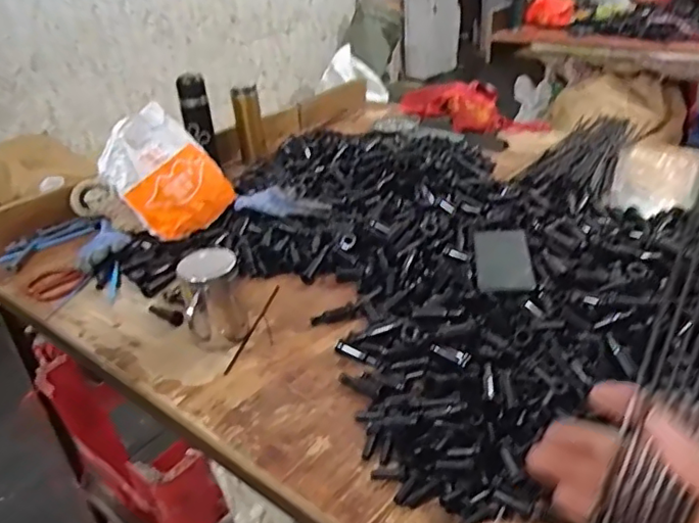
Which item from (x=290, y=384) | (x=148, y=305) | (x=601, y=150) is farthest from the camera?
(x=601, y=150)

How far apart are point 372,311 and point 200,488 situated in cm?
53.2

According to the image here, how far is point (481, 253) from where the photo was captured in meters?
0.859

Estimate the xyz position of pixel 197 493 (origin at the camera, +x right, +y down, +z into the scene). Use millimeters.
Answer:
(-284, 434, 1103)

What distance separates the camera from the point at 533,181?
1117 mm

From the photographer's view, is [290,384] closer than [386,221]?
Yes

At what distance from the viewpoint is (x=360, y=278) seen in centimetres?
91.8

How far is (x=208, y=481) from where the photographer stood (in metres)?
1.104

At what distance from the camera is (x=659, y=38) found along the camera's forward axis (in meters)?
2.165

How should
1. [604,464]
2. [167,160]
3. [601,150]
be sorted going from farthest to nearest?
[601,150] → [167,160] → [604,464]

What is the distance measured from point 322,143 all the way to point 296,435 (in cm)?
84.4

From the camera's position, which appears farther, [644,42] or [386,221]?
[644,42]

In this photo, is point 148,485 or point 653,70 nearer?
point 148,485

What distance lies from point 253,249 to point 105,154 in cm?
28.0

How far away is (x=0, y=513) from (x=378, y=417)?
1264mm

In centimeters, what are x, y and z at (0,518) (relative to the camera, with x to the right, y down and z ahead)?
(-85.5, 63.0, 144.6)

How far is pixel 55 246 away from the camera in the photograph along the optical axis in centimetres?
108.5

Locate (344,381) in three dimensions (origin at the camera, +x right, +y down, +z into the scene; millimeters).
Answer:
(-6, 149, 734)

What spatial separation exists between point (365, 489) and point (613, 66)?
83.92 inches

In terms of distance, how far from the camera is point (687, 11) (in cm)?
221.4

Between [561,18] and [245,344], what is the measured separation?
2.233 m

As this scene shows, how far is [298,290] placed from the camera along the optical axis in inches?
36.17

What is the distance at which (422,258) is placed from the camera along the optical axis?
0.868 metres
